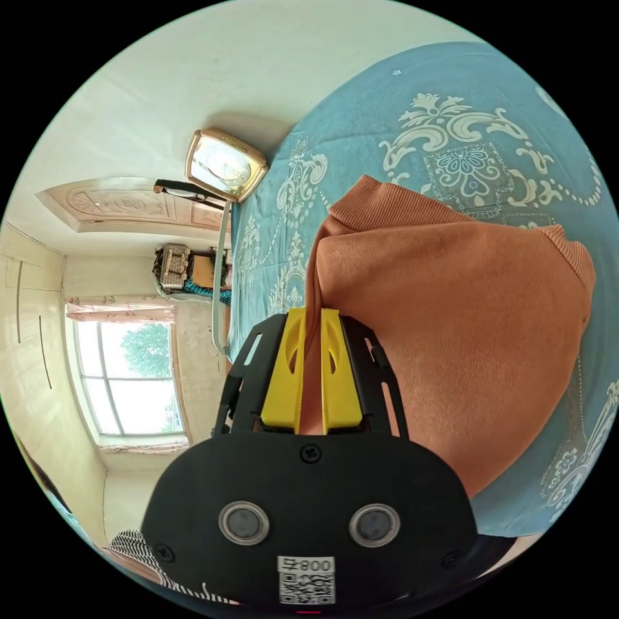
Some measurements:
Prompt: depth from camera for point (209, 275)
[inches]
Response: 97.5 inches.

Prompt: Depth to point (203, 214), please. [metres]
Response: 1.551 metres.

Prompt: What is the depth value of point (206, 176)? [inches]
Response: 29.9 inches.

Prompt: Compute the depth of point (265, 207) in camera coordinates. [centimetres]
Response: 70.4 centimetres.

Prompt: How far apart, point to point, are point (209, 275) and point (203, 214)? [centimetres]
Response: 111.5 centimetres.

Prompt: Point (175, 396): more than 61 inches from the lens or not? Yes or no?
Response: Yes.

